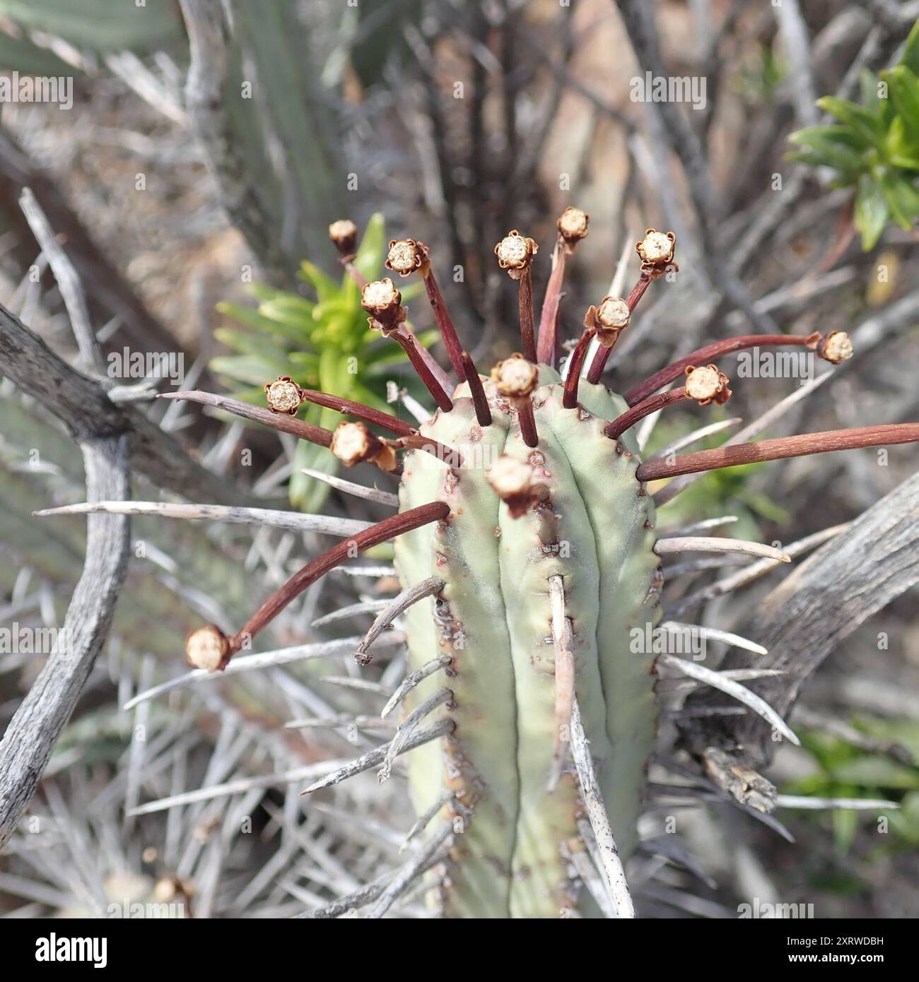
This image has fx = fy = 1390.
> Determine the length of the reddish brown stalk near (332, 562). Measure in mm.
34
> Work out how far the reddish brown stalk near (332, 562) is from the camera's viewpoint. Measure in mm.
188
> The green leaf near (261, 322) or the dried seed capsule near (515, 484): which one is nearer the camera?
dried seed capsule
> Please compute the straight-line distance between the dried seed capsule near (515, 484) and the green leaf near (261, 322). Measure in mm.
111
